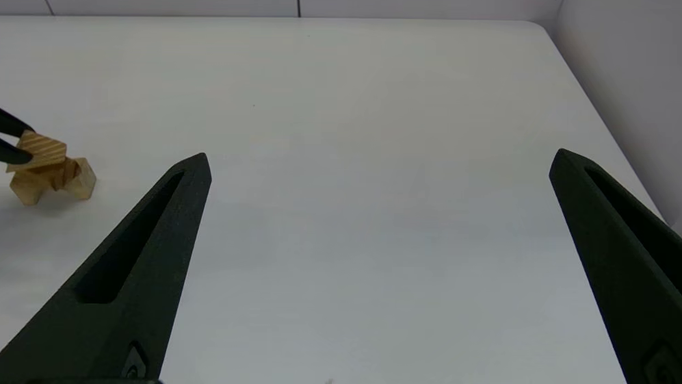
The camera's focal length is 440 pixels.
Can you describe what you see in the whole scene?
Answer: I'm looking over a mostly empty white table, with pale panels behind it and to the right. My two dark gripper fingers are open in the foreground. At the left edge, a pair of dark tips is touching some small pieces of light wood.
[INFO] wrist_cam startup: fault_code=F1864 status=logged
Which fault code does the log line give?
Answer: F1864
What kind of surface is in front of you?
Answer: A plain white tabletop
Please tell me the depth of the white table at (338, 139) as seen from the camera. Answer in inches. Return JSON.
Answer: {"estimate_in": 18.6}
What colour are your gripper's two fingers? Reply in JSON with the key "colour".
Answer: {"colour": "black"}
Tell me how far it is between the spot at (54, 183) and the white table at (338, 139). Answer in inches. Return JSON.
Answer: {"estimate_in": 10.6}
